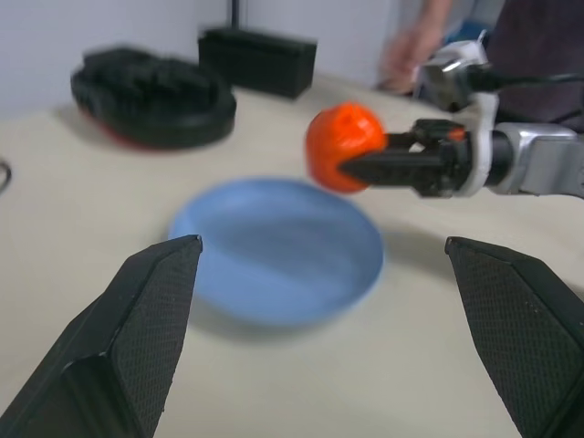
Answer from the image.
| camera depth of point x=264, y=274 (centimetres) | 30.8 |
| point x=457, y=67 to point x=318, y=176 straight line (centimetres) | 14.0 |
| foreground pick, point x=169, y=99 vs point x=172, y=241 | point x=172, y=241 |
